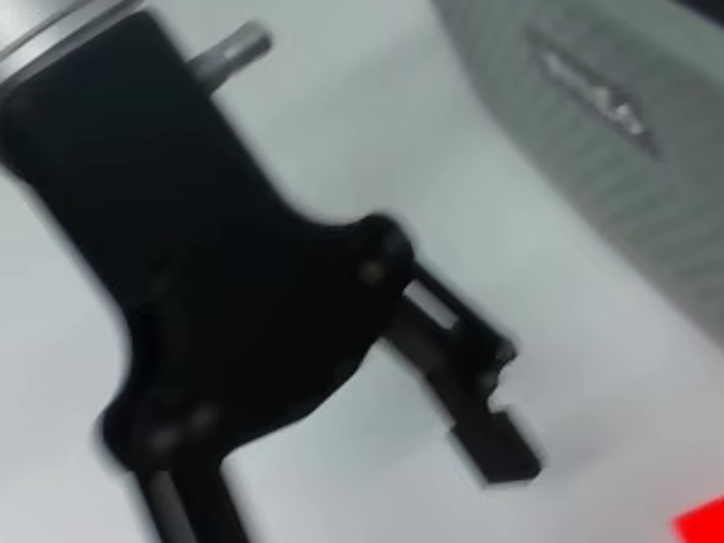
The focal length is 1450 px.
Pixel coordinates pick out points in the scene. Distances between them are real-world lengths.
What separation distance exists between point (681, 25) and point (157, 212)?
118mm

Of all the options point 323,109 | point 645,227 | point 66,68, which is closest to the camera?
point 66,68

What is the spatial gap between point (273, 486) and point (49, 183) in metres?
0.181

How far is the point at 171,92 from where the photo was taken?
323mm

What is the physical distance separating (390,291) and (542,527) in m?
0.112

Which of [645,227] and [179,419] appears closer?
[179,419]

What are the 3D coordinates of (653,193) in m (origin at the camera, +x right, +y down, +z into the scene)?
(0.077, -0.021, 0.395)

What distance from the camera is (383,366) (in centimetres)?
48.6

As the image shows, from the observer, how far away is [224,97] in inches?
24.38

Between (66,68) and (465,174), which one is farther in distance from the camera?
(465,174)

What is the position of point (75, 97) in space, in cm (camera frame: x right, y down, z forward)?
(-6.3, -3.8, 31.5)

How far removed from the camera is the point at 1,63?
0.311 meters

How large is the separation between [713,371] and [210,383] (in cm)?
17.7

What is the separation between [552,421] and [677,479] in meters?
0.043

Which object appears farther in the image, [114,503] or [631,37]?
[114,503]

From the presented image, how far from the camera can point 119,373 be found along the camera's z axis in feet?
1.746

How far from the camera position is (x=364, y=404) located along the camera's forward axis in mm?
478

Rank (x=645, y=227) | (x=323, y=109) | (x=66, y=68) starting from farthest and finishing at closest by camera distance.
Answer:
(x=323, y=109), (x=645, y=227), (x=66, y=68)

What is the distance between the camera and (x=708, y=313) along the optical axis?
0.423 m

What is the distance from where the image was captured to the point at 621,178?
1.353ft

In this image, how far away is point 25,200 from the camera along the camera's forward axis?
627mm

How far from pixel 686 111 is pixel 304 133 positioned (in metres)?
0.266

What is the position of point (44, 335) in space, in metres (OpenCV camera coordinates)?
(-0.124, 0.025, 0.563)
